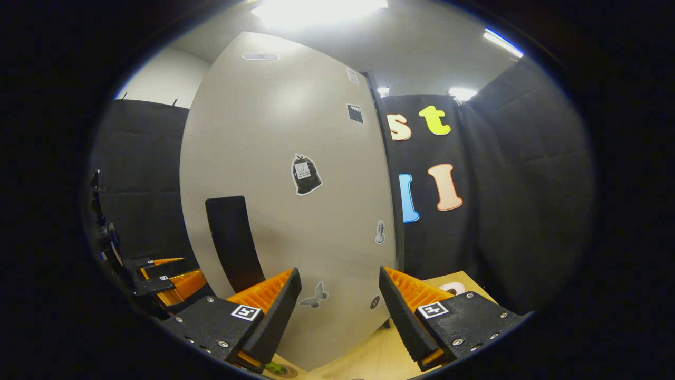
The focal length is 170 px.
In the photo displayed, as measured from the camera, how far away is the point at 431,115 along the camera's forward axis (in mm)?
928

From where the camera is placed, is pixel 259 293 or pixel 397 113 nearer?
pixel 259 293

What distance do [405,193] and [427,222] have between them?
21.9cm

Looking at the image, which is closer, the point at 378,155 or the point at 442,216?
the point at 378,155

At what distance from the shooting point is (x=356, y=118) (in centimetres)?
27.2

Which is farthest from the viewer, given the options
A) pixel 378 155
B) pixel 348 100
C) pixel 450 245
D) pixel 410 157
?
pixel 410 157

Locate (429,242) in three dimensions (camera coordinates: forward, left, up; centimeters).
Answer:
(78.4, -49.2, -29.6)

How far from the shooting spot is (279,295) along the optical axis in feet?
0.313

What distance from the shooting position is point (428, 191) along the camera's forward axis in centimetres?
83.7

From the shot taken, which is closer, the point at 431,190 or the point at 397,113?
the point at 431,190

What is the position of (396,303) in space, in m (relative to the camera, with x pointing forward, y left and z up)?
(0.090, -0.041, -0.087)

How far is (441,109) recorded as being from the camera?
2.990 ft

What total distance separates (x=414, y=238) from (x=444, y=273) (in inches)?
12.78

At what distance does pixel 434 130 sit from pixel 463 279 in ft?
3.267

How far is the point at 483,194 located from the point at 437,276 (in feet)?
1.912

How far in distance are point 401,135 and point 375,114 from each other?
73.3cm

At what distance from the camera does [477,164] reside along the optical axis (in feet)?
2.414

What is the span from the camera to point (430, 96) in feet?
3.145

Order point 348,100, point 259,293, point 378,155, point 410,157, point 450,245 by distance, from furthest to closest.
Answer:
point 410,157 > point 450,245 > point 378,155 > point 348,100 > point 259,293

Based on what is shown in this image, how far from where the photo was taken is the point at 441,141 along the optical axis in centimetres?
87.4

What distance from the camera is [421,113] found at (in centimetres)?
95.3

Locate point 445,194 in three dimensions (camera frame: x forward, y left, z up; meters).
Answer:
(0.808, -0.595, -0.002)

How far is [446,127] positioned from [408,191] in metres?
0.594
